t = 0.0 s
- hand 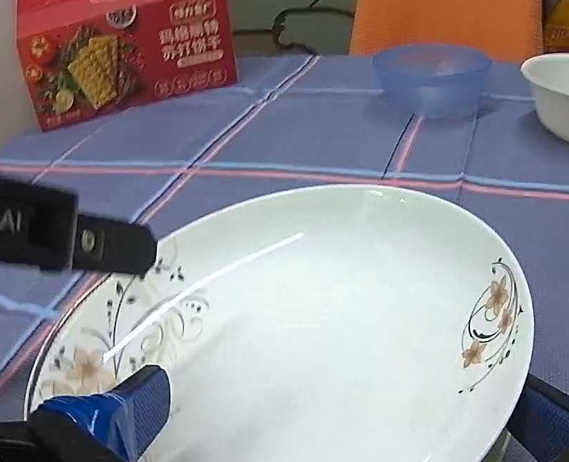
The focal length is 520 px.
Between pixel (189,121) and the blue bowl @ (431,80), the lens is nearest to the blue bowl @ (431,80).
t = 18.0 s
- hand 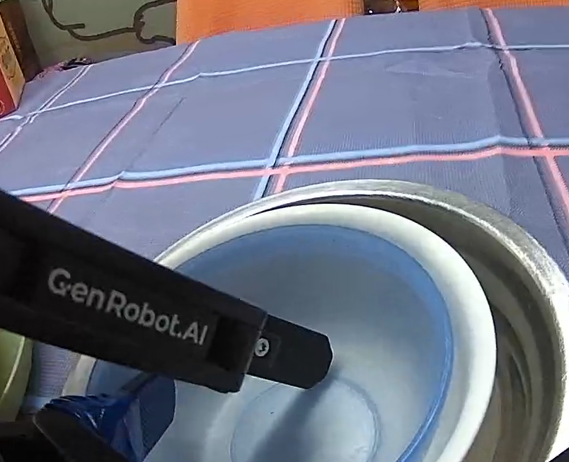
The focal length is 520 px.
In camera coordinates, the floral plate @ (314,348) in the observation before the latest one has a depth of 18.1cm.
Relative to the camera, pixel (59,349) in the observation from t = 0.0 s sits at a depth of 16.6cm.
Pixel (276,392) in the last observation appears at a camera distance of 15.1cm.
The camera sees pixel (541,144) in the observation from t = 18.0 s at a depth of 26.0cm.
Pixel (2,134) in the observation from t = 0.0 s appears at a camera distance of 70.1cm.
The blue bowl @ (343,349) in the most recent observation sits 14.9cm from the camera.
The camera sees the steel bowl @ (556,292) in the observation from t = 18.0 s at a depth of 10.8cm.
